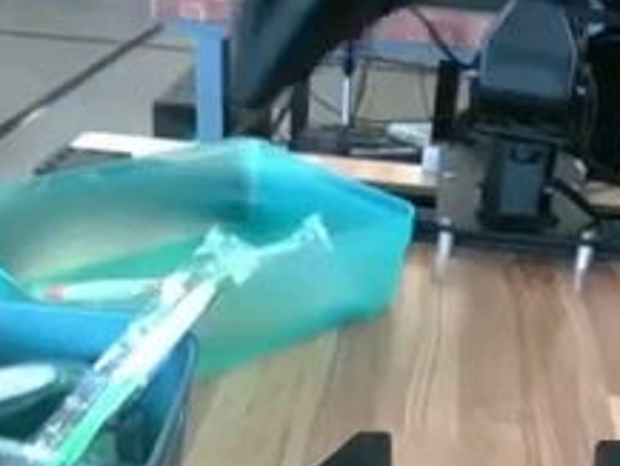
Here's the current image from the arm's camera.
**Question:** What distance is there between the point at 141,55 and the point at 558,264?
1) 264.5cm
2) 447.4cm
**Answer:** 2

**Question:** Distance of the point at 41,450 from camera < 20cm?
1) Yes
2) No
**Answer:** 2

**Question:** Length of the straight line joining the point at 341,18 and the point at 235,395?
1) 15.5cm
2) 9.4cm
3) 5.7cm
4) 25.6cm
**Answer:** 4

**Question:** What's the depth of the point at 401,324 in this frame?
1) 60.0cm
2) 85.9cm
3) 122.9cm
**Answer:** 1

